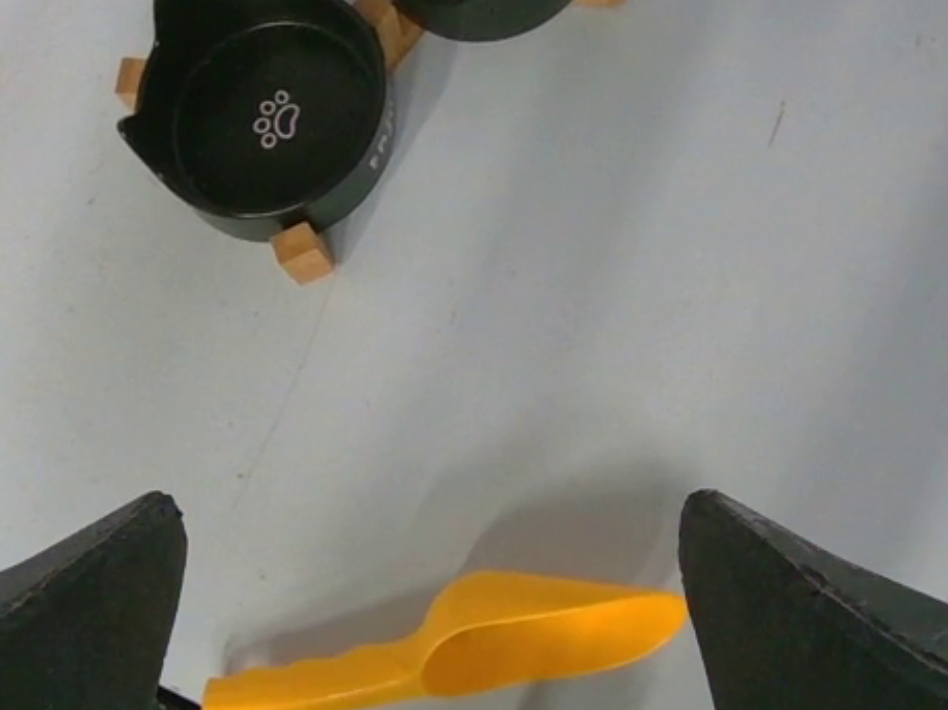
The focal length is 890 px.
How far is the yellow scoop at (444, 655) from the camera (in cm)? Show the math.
Physical size: about 4.7 cm
Edge pixels: (434, 598), (451, 696)
Size in pixels = sqrt((451 - 434)^2 + (696 - 598)^2) = 99 px
Depth = focal length * physical size / size in pixels = 890 * 4.7 / 99 = 42.3 cm
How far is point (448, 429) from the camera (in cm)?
45.4
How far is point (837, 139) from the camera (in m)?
0.451
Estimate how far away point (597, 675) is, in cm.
42.5
